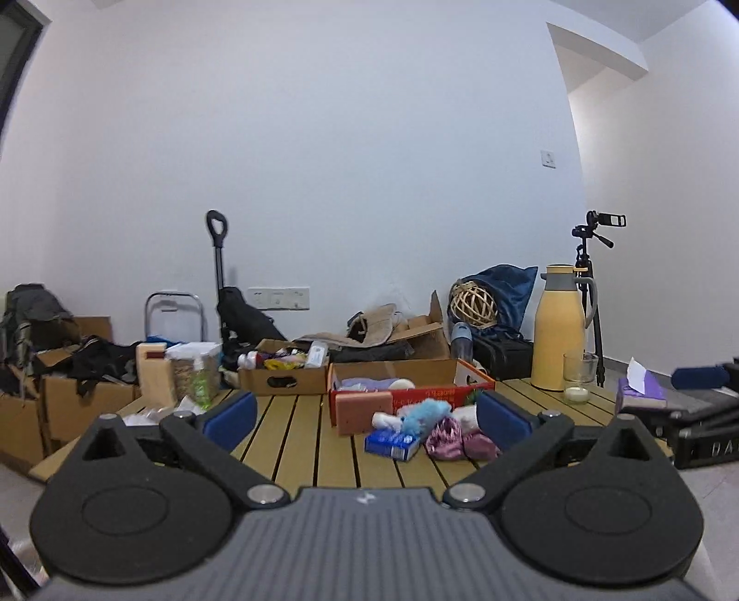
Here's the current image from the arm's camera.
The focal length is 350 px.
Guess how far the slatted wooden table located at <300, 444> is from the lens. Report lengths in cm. It's 54.0 centimetres away.
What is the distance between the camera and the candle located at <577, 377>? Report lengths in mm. The candle located at <577, 377> sits about 642 millimetres away.
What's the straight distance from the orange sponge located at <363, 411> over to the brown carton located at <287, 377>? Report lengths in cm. Roughly 27.5 centimetres in a straight line.
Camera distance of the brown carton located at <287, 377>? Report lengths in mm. That's 780 millimetres.
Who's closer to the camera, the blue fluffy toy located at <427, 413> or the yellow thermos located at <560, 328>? It's the blue fluffy toy.
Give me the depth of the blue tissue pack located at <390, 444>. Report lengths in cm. The camera is 48.5 centimetres from the blue tissue pack located at <390, 444>.
